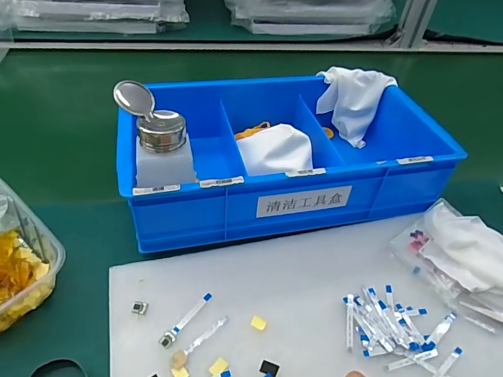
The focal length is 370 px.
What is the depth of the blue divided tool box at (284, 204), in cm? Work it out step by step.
Edge pixels: (118, 191), (456, 142)
Physical size ≈ 40.8 cm
Apparent size = √((456 − 118)² + (191 − 142)²) = 342 px
Distance = focal length × physical size / apparent size = 370 × 40.8 / 342 = 44.1 cm
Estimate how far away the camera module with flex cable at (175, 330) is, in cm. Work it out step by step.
Edge pixels: (208, 292), (162, 345)
Physical size ≈ 6.2 cm
Apparent size = √((208 − 162)² + (345 − 292)²) = 70 px
Distance = focal length × physical size / apparent size = 370 × 6.2 / 70 = 32.8 cm
